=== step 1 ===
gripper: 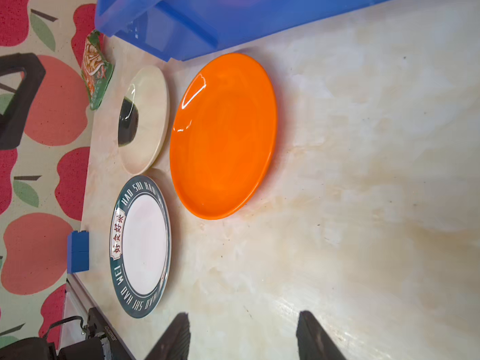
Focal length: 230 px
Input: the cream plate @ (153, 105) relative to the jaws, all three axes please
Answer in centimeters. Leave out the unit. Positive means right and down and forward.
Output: (-12.9, -4.6, +29.8)
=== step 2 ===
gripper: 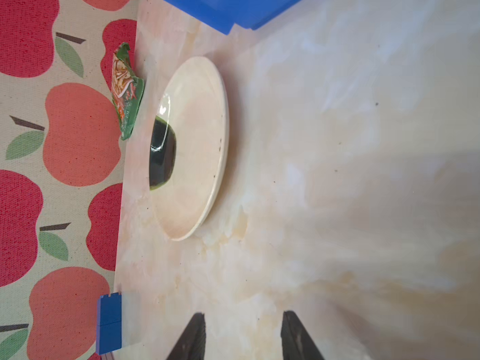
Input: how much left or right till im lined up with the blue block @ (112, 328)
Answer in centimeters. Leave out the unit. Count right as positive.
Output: -20.9
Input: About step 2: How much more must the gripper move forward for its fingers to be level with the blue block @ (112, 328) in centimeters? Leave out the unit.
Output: 18.0
